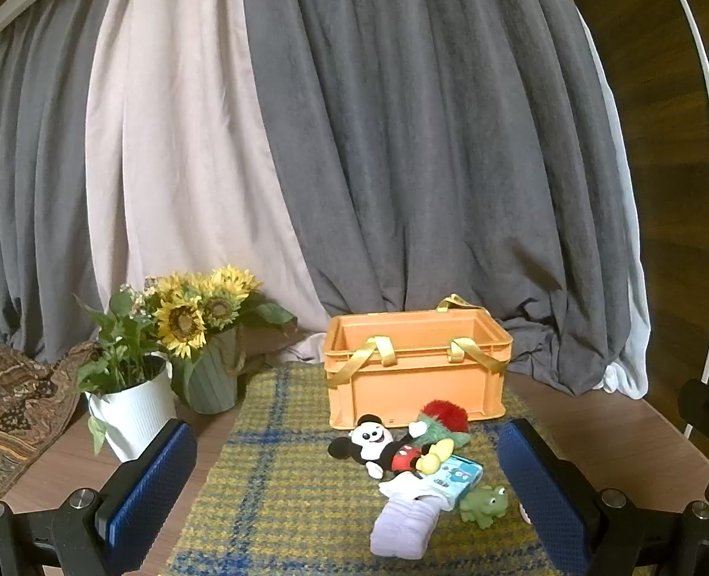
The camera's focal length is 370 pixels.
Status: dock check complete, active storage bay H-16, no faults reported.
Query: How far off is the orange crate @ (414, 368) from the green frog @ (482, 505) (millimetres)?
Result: About 232 mm.
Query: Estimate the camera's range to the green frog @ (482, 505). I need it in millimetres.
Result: Somewhere near 330 mm.
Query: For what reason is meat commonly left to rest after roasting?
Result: Meat is rested so that it retains more of its juices when it is carved.
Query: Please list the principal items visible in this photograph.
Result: The items in view include curtains, potted plants, a crate with ribbons, several small toys, a blue packet, a folded lavender item and a checked mat.
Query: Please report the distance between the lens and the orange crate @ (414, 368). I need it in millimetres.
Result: About 524 mm from the camera.
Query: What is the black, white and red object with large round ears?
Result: A Mickey Mouse plush toy
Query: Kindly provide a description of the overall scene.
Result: An orange crate stands on a checked mat laid over a wooden floor, with a few toys and other small items gathered in front of it. Two potted plants, one with sunflowers, stand to the left, and long grey and pale pink curtains hang behind. The two jaws of a gripper are visible at the lower left and right.
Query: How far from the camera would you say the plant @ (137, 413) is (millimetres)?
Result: The plant @ (137, 413) sits about 415 mm away.
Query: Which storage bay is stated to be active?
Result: The active storage bay is H-16.
